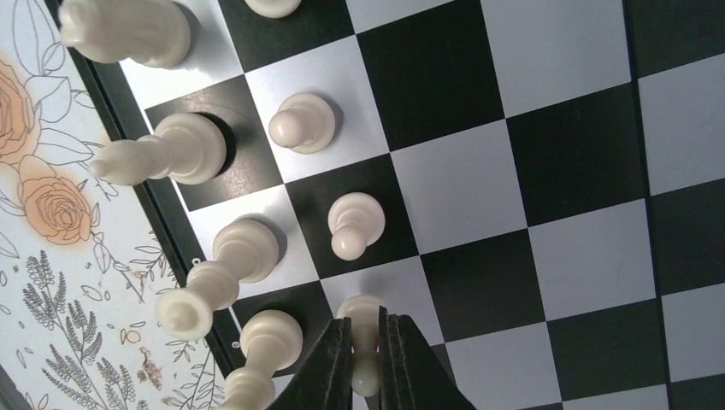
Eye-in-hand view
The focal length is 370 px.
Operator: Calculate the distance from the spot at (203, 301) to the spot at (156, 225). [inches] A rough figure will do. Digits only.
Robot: 2
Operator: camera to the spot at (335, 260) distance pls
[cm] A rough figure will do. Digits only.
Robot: 11
